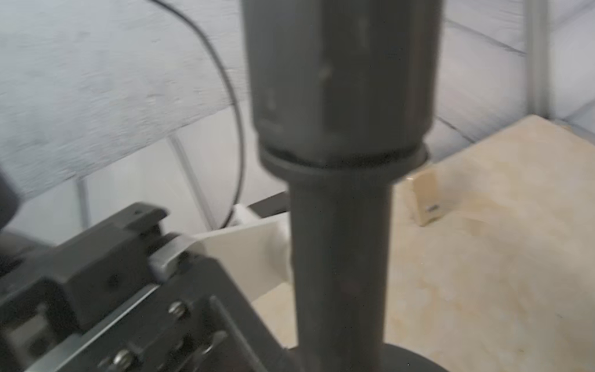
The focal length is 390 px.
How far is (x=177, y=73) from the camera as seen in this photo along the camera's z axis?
503 mm

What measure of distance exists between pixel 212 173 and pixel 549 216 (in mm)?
456

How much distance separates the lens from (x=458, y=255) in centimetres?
47.9

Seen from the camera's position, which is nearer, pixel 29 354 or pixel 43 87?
pixel 29 354

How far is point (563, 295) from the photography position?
0.388 metres

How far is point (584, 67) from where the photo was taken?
0.519 meters

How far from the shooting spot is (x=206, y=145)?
1.808ft

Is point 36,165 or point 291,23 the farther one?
point 36,165

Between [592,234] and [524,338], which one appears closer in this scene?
[524,338]

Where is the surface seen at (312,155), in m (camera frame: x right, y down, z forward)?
(0.002, -0.004, 0.051)

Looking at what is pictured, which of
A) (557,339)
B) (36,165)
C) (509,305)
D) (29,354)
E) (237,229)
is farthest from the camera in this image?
(36,165)

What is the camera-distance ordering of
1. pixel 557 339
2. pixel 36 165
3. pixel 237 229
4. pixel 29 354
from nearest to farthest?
pixel 29 354 → pixel 237 229 → pixel 557 339 → pixel 36 165

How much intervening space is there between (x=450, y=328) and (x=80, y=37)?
50.7 centimetres

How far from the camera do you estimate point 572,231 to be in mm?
439

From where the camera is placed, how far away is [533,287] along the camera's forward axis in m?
0.407

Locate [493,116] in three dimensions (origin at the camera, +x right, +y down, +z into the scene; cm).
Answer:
(34.6, -11.2, 64.4)

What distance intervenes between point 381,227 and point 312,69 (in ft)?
0.080

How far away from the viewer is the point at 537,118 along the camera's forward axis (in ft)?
2.023

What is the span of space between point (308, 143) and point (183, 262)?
0.123m

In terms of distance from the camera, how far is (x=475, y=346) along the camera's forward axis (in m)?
0.387

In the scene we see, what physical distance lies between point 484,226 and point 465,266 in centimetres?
6.8

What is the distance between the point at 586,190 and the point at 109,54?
613mm

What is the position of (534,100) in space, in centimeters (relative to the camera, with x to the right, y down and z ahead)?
(41.1, -13.7, 62.5)
